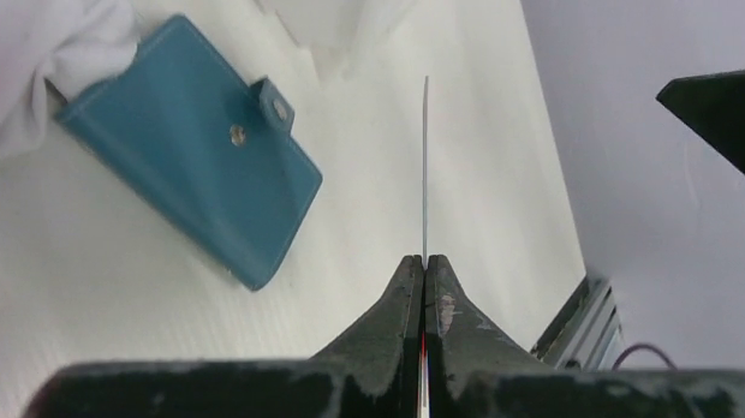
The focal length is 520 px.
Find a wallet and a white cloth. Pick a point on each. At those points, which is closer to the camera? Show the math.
Wallet: pixel (185, 127), depth ≈ 21.2 cm
White cloth: pixel (22, 4), depth ≈ 16.9 cm
Compare the depths: 16.9 < 21.2
Answer: white cloth
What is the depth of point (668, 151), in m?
0.661
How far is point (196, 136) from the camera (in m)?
0.215
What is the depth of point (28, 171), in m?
0.178
